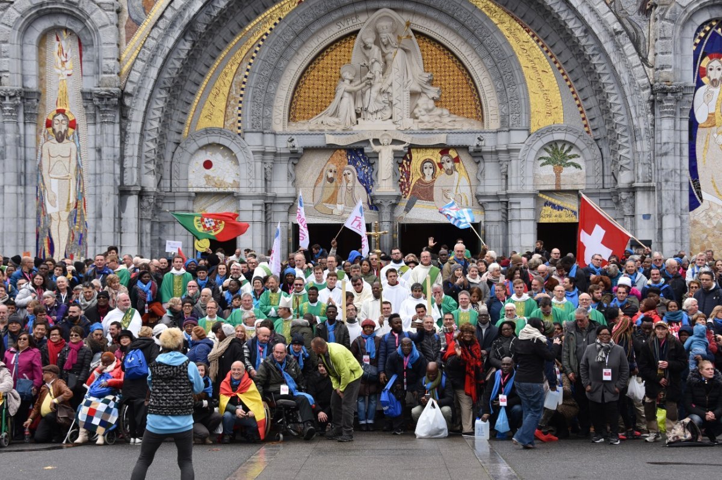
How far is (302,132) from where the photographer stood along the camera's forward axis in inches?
1176

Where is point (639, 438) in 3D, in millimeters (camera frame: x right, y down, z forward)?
(4123, 2947, 16500)

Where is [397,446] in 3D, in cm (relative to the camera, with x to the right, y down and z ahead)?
(51, 291, 1566)

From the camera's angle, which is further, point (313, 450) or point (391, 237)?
point (391, 237)

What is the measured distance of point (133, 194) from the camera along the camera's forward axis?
28047mm

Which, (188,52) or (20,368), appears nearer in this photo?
(20,368)

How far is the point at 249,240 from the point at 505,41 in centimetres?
851

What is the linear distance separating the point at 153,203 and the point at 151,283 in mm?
8229

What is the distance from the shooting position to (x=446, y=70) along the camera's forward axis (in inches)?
1184

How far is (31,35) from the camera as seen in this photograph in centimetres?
2791

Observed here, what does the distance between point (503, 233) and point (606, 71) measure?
16.2 feet

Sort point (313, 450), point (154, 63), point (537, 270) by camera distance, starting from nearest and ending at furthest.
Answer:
point (313, 450)
point (537, 270)
point (154, 63)

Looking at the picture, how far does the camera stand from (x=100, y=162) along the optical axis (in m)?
28.0

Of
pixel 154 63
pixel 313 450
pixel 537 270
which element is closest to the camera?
pixel 313 450

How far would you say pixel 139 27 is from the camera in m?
28.0

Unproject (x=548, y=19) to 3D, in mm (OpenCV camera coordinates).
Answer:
(4834, -5687, 28719)

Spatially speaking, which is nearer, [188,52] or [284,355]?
[284,355]

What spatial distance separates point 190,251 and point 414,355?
44.0 feet

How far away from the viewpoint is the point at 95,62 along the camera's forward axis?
27.9 m

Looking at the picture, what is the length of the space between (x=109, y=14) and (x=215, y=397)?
1428 centimetres

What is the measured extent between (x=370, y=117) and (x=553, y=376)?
15.0 meters

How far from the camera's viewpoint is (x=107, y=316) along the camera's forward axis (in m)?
18.4

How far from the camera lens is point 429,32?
97.5 ft
